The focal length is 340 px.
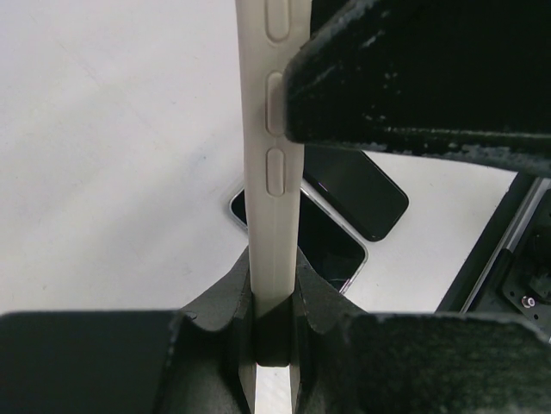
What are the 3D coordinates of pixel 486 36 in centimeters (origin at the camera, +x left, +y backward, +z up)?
(-2.6, -4.2, 2.2)

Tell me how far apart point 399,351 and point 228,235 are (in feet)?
1.027

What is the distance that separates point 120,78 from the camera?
1.156 ft

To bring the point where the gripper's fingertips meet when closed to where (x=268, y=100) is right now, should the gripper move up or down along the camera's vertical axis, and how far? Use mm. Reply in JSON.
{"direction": "up", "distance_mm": 36}

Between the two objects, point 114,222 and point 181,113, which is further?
point 181,113

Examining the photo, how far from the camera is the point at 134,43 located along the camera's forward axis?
36.8 cm

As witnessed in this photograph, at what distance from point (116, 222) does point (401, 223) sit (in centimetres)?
30.8

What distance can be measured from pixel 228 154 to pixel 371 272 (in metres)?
0.200

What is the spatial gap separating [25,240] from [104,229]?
63 mm

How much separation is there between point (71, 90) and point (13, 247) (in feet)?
0.529

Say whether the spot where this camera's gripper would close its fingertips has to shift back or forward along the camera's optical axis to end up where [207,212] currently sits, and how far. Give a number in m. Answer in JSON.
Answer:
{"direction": "forward", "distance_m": 0.190}

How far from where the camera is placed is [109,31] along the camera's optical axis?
364 millimetres

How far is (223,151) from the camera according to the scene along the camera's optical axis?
36.2cm

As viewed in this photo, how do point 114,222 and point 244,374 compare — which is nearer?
point 244,374

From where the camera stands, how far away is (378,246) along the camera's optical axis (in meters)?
0.380

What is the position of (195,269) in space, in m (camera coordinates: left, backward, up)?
(0.078, -0.322, -0.054)

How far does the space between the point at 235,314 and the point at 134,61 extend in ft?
1.220

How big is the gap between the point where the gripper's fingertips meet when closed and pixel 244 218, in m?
0.192

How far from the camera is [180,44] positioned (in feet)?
1.257

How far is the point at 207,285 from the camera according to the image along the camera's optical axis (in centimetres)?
32.0

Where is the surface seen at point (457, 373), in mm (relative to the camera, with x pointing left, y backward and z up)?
(-16, -31, -15)

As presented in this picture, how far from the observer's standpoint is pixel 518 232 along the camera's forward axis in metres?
0.432

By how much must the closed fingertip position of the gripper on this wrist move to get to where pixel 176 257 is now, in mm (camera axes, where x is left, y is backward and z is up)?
(94, -170, -26)

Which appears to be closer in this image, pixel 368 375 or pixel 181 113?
pixel 368 375

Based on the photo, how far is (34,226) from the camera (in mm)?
294

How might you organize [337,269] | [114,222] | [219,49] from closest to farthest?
[114,222] < [337,269] < [219,49]

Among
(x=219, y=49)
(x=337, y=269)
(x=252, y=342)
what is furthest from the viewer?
(x=219, y=49)
